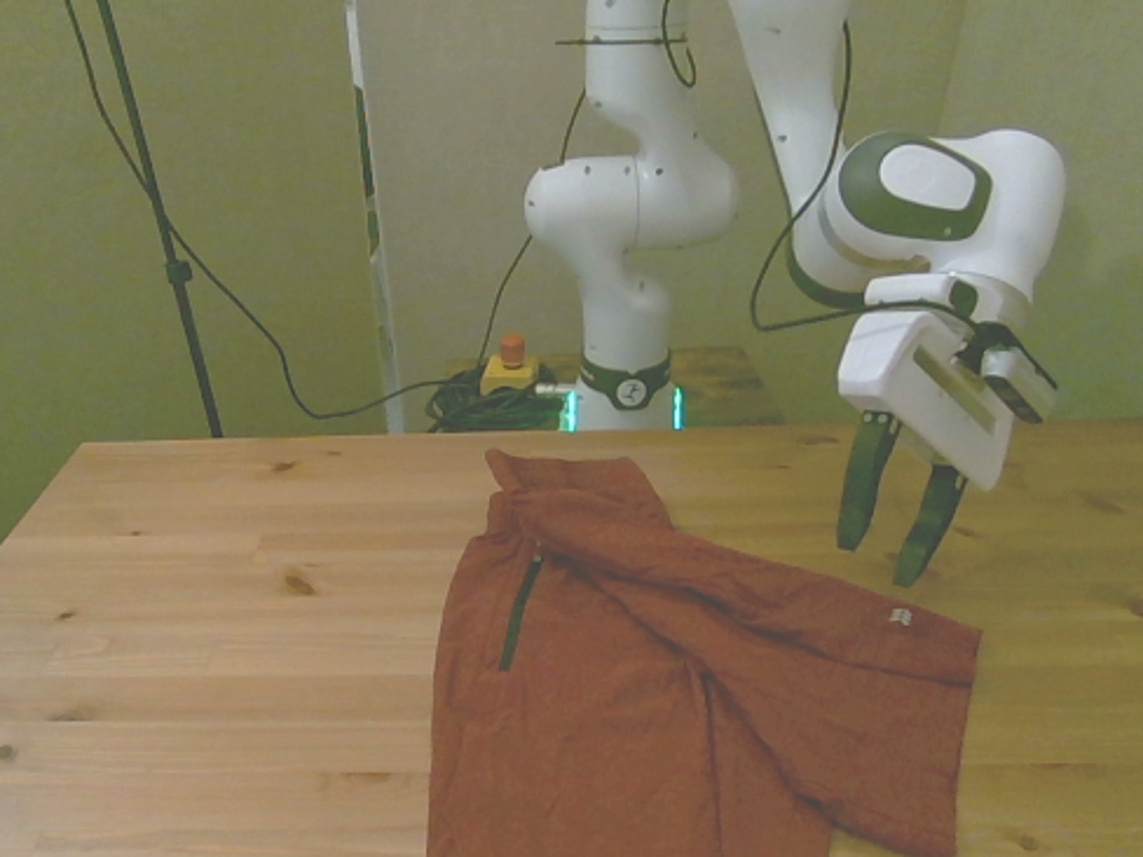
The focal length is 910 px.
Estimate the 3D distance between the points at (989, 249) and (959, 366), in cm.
8.8
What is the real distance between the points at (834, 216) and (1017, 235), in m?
0.129
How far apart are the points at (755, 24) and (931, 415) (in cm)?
35.9
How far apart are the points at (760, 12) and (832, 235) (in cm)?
19.6
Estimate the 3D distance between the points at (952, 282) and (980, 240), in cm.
7.0
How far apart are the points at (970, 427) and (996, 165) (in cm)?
19.6
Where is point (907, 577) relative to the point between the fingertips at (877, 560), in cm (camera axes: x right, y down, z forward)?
3.2, 1.4, 2.0
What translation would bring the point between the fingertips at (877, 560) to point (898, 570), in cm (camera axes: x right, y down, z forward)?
2.9, 0.9, 2.8
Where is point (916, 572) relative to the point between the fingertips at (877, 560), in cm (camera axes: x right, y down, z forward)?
3.8, 1.0, 1.6
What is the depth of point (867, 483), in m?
0.654
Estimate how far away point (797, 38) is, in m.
0.756
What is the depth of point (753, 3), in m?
0.738
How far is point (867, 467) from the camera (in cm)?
65.6
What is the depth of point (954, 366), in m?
0.675
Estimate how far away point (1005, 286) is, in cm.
66.3
